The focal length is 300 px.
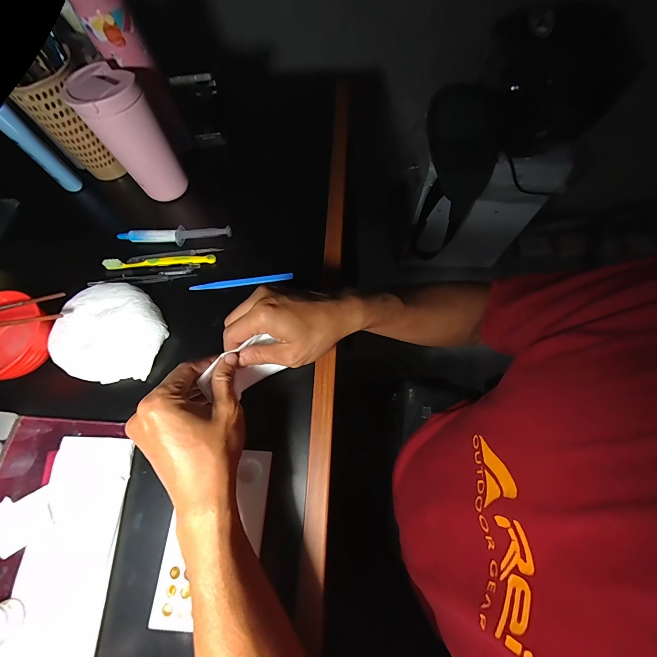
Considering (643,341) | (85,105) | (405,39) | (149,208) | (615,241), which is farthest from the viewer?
(615,241)

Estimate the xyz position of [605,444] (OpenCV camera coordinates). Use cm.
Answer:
(16.4, 6.9, 17.5)

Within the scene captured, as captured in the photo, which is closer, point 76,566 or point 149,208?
point 76,566

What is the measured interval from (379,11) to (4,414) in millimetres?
1040

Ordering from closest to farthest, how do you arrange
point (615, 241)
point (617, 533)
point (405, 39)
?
point (617, 533)
point (405, 39)
point (615, 241)

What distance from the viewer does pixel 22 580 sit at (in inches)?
11.09

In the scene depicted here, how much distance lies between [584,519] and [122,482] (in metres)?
0.396

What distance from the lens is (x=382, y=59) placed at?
0.812 m

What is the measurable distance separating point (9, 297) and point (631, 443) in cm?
58.7

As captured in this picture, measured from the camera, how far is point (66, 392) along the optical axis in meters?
0.363

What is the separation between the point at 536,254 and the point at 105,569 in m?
1.518

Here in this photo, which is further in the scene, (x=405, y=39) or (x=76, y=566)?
(x=405, y=39)

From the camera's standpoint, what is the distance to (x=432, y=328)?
0.364 metres

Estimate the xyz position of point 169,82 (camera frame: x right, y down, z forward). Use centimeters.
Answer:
(-23.1, -35.7, 42.8)

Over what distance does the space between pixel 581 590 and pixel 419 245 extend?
1.055 m

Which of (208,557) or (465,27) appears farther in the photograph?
(465,27)

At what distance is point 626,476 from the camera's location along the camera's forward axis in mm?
159

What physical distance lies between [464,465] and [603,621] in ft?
0.469

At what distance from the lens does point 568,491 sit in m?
0.185

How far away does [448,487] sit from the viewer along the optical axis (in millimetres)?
308

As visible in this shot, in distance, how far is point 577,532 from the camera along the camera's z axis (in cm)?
17.2

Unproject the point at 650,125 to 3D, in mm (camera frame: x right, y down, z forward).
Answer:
(739, -466, 679)

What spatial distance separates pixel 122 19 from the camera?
1.162 feet
